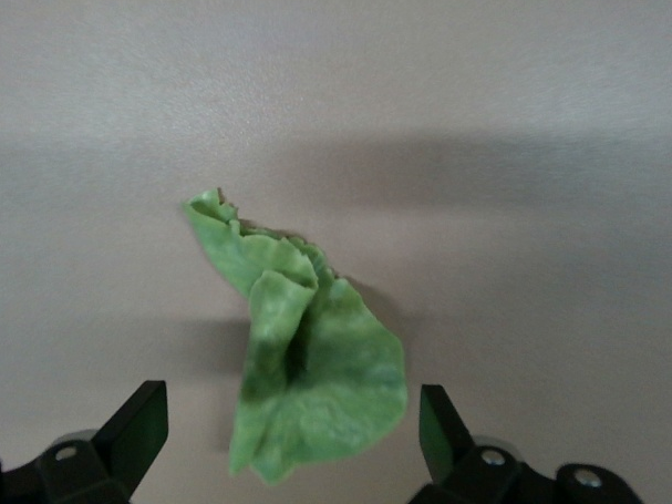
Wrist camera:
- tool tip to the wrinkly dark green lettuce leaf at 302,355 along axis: 3 cm
